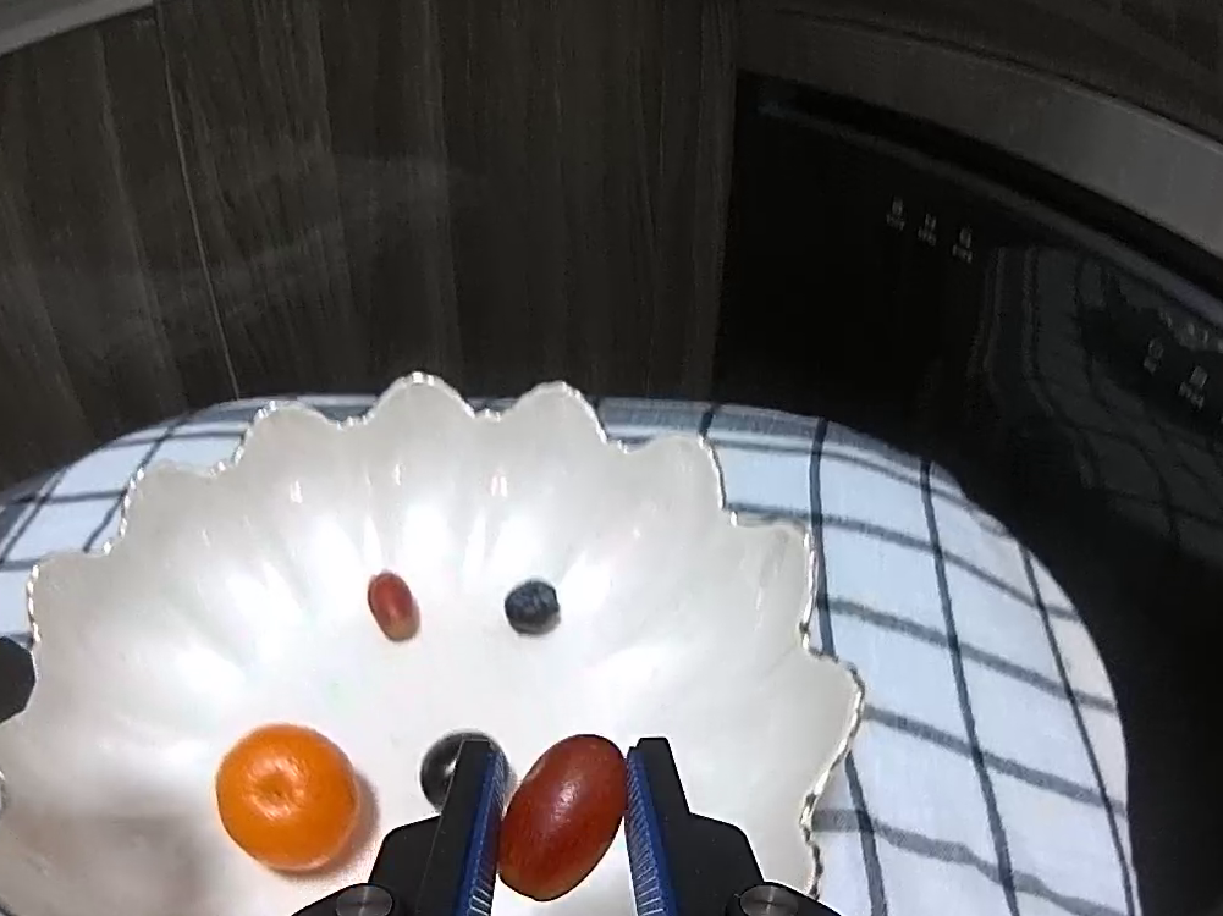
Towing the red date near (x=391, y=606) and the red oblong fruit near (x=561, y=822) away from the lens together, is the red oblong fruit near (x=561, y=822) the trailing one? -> yes
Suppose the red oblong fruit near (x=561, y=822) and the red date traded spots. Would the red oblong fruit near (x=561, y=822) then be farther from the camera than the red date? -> yes
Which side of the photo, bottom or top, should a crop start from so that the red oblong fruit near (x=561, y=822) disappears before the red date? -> bottom
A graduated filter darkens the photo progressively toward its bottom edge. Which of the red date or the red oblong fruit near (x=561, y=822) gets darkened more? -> the red oblong fruit
